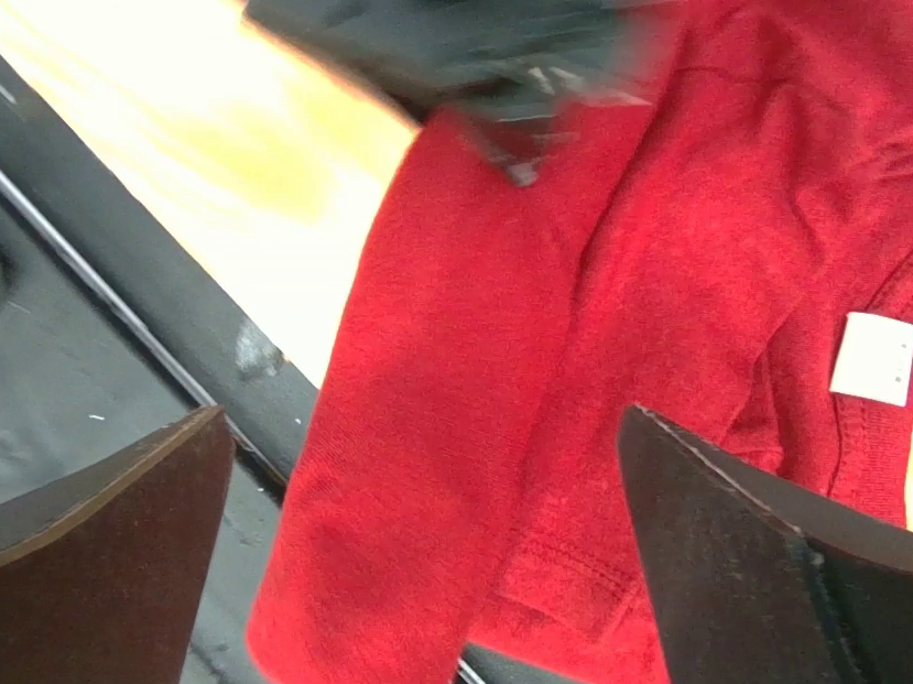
Q: For a two-finger grasp, how wide is the label seen at (876, 360)?
A: ~21mm.
Q: What's the depth of the label seen at (876, 360) in this frame?
A: ~218mm.
Q: Quick check: how far is the label seen at (876, 360) from the black base rail seen at (116, 302)?
A: ~256mm.
Q: Distance from camera: which is greater, the black base rail seen at (116, 302) or the shirt seen at (458, 448)?
A: The black base rail.
